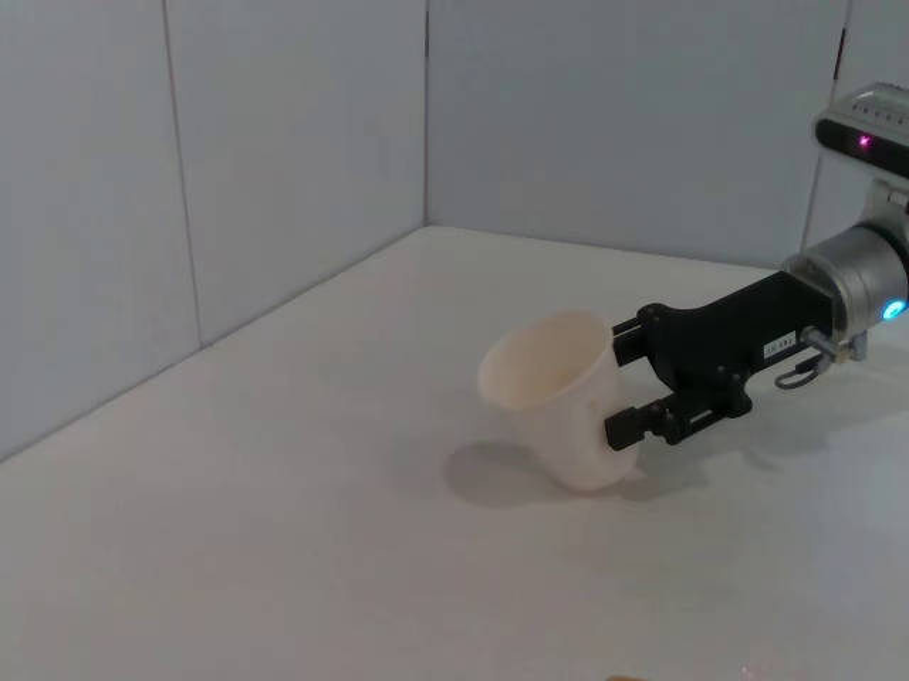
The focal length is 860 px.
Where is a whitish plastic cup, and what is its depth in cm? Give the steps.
Pixel: (550, 375)
Opposite edges: (537, 324), (574, 490)
Span in pixels = √((574 − 537)² + (490 − 324)²) = 170 px
Actual span ≈ 9.4 cm
Depth = focal length × actual span / span in pixels = 860 × 9.4 / 170 = 47.6 cm
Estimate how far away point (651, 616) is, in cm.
39.0
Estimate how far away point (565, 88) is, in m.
0.82
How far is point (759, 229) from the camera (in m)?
0.82
